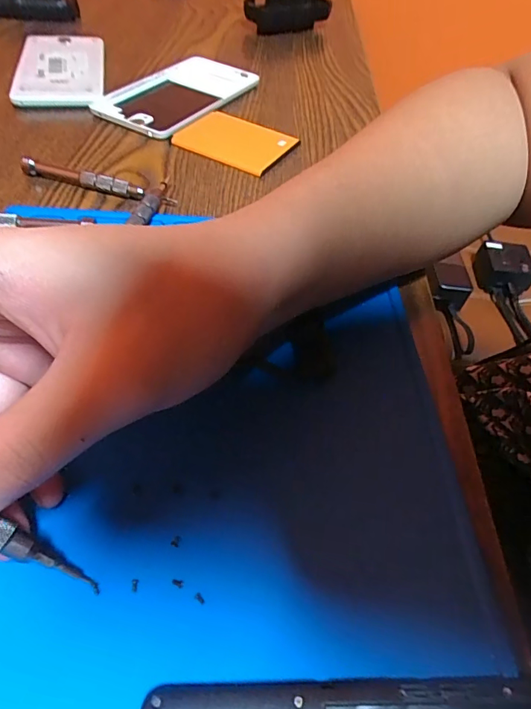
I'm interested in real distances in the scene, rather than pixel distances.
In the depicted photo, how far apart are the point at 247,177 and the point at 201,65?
19.4 centimetres

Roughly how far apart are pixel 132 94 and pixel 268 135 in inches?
5.08

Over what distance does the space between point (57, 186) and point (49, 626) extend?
0.842ft

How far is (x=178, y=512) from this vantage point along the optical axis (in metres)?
0.163

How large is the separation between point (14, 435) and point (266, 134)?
0.323m

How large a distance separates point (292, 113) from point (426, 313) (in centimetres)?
25.4

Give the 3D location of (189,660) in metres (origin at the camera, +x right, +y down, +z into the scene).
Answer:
(-0.023, 0.093, 0.135)

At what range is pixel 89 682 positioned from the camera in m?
0.134

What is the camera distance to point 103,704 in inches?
5.15

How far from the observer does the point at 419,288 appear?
258 millimetres

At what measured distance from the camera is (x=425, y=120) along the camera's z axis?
0.232 m

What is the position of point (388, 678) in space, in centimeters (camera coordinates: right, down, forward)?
(3.8, 10.0, 13.7)

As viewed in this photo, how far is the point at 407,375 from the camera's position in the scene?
0.217 m

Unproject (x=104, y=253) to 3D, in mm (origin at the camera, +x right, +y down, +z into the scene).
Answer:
(-46, -29, 127)

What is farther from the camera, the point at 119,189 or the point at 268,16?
the point at 268,16

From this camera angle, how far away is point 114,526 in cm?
15.7

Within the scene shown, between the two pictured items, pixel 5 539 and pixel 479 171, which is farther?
pixel 479 171

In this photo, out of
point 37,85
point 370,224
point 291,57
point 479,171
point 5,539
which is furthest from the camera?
point 291,57

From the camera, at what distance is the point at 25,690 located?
132 millimetres

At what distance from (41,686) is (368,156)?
0.239 m

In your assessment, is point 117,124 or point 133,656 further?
point 117,124

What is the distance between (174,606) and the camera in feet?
0.472

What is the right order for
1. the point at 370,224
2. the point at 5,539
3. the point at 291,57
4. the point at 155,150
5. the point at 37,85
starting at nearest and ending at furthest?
the point at 5,539 < the point at 370,224 < the point at 155,150 < the point at 37,85 < the point at 291,57
